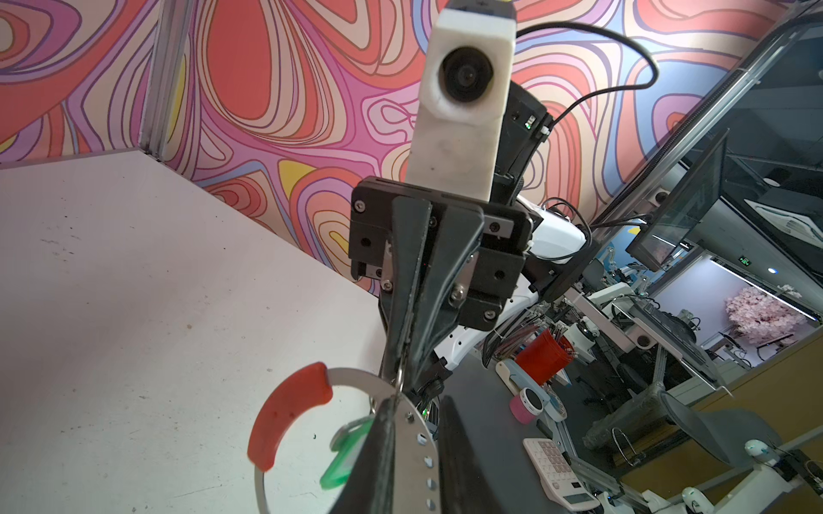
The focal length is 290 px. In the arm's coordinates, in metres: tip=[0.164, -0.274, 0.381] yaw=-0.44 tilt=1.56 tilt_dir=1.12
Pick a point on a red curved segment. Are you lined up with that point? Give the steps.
Red curved segment: pixel (298, 398)
Spot straight below the gripper: below the picture
Gap right in the picture ≈ -0.030 m
Gap up in the picture ≈ 0.018 m
Picture right, in the arm's axes = (cos(yaw), sin(yaw)) = (cos(-0.44), sin(-0.44)) = (0.905, -0.426)
Picture up, in the arm's axes = (-sin(yaw), cos(yaw)) = (0.426, 0.905)
Move = gap right × picture right + gap up × picture up = -0.030 × (0.905, -0.426) + 0.018 × (0.426, 0.905) = (-0.019, 0.029) m
Target = tip + move = (0.164, -0.274) + (-0.019, 0.029) = (0.145, -0.245) m
Length of the move = √((-0.019)² + 0.029²) = 0.035 m
Lined up (within 0.02 m)? 0.035 ≥ 0.02, so no
